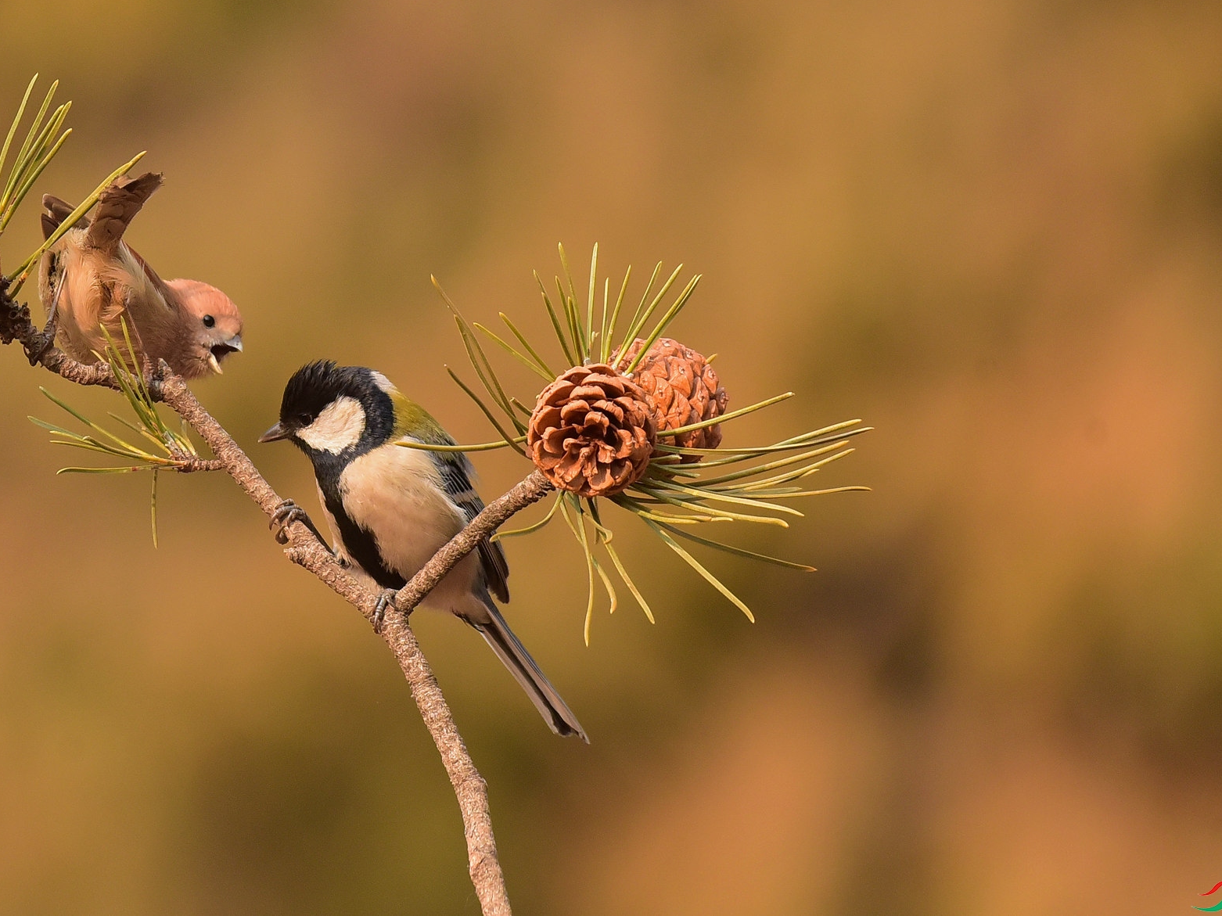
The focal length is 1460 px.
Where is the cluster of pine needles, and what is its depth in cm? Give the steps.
Location: (672, 468)
Edges: (433, 280), (814, 569)
Apparent size = sqrt((814 - 433)**2 + (569 - 280)**2) = 478 px
Real size ~ 13.9 cm
Depth = focal length * real size / apparent size = 1460 * 13.9 / 478 = 42.5 cm
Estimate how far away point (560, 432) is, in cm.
37.9
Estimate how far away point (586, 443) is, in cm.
37.9
